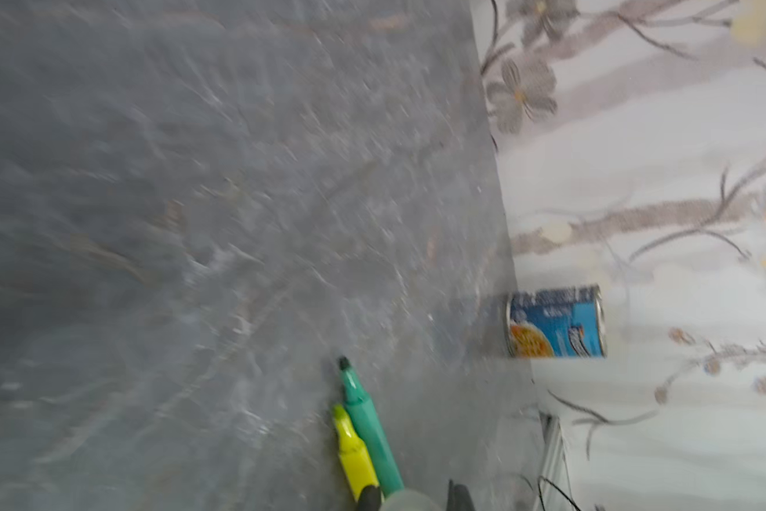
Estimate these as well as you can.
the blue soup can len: 11.0 cm.
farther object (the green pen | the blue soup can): The blue soup can.
